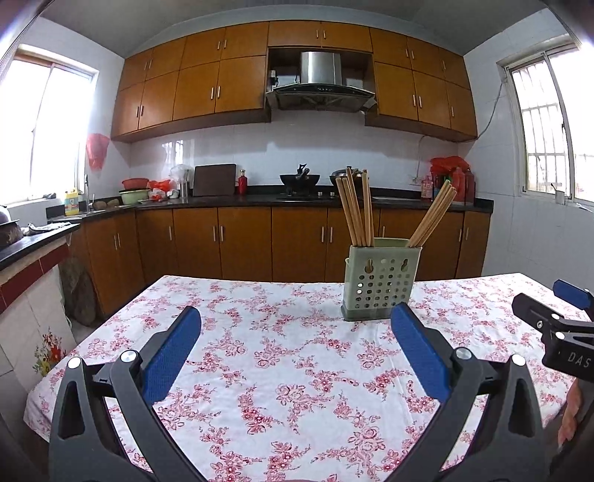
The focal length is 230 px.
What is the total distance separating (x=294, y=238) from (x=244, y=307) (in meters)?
1.110

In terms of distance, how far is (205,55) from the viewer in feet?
4.425

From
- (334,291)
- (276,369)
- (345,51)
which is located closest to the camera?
(276,369)

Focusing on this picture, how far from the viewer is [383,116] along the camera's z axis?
5.062ft

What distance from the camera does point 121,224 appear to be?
1296 mm

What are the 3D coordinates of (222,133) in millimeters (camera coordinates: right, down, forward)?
(-682, -990, 1863)

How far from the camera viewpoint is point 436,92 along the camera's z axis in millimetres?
1410

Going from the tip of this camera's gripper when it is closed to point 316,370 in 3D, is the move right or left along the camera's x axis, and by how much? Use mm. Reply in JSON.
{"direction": "right", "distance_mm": 26}

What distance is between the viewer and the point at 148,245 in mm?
1525

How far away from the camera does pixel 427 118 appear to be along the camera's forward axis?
1.477m

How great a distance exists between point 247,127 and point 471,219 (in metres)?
2.080

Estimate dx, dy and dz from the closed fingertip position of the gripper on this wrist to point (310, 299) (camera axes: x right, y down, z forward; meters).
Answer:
(0.029, 0.085, 0.326)

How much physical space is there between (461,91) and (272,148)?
6.373 feet

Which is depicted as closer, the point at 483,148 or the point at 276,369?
the point at 276,369

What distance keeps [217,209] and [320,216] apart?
0.686 m

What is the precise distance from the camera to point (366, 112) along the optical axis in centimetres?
175.9

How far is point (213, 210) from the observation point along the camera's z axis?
1466 millimetres

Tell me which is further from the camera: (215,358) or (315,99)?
(315,99)

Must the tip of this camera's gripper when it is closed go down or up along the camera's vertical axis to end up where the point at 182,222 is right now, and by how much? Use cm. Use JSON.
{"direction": "up", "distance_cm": 16.7}

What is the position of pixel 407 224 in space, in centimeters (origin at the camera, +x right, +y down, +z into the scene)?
(78.3, -11.4, 148.8)

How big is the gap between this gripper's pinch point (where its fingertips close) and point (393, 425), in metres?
0.193

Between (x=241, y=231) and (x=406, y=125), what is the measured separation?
1.643 m

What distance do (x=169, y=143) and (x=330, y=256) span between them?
186.5 centimetres

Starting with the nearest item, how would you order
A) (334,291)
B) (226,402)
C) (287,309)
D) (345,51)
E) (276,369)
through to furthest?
(226,402) → (276,369) → (287,309) → (334,291) → (345,51)

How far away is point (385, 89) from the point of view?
143.4cm

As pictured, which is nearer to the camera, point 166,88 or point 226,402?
point 226,402

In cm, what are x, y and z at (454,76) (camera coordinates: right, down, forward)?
(149.9, -156.0, 134.6)
